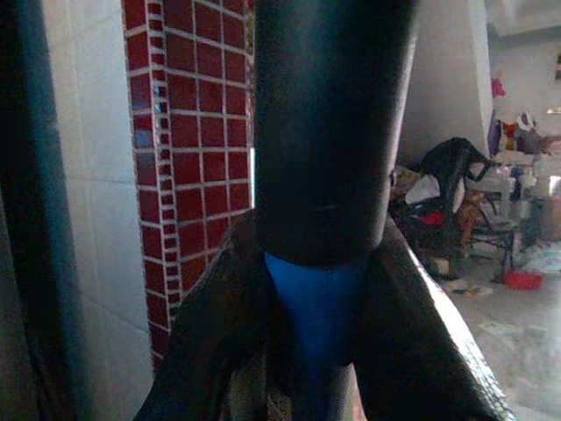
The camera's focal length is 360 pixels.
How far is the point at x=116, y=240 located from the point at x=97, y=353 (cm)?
Roughly 29.4cm
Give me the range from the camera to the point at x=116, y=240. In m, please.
Roughly 0.570m
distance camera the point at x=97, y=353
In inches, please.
Roughly 27.8in
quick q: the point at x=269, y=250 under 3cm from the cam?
No
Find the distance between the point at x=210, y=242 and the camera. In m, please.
Roughly 0.524m
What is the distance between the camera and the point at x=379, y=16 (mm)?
Roughly 67mm
